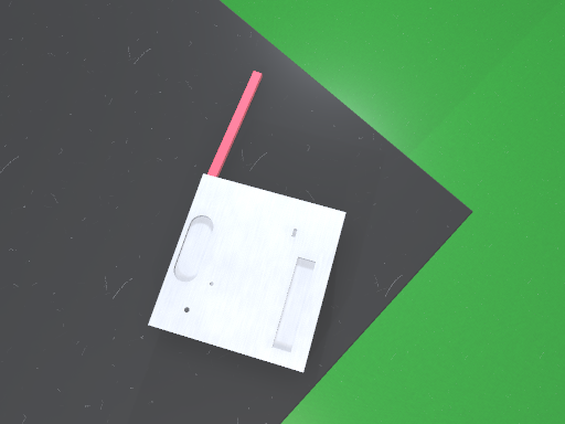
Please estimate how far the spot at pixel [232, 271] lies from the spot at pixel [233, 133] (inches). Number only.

9

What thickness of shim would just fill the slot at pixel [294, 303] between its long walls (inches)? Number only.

1

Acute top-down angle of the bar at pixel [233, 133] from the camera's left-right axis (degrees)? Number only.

70

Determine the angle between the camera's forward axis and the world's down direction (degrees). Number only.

17

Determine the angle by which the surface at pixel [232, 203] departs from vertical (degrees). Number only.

90

